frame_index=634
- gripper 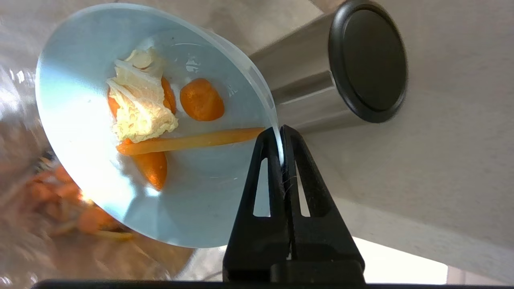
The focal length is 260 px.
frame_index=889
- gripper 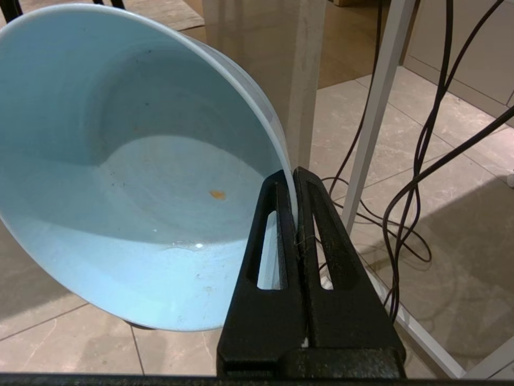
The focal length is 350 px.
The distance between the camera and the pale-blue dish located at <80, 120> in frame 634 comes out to 5.6 inches.
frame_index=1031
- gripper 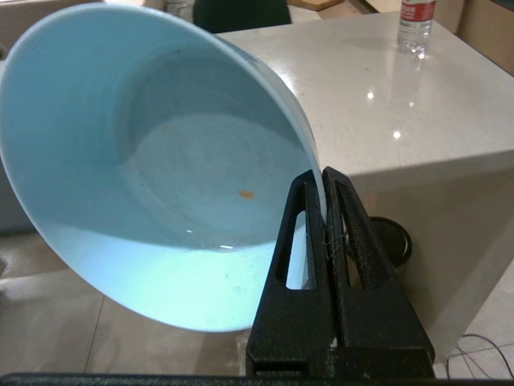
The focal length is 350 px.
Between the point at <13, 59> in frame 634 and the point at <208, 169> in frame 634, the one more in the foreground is the point at <208, 169> in frame 634.
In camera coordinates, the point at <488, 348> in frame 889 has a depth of 30.0 inches.
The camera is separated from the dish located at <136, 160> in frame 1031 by 7.3 inches.
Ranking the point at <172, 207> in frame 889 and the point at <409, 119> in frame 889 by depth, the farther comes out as the point at <409, 119> in frame 889.
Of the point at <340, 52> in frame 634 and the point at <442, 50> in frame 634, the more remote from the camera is the point at <442, 50> in frame 634.
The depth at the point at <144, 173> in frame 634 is 6.5 inches.
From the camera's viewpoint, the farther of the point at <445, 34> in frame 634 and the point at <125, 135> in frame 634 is the point at <445, 34> in frame 634.
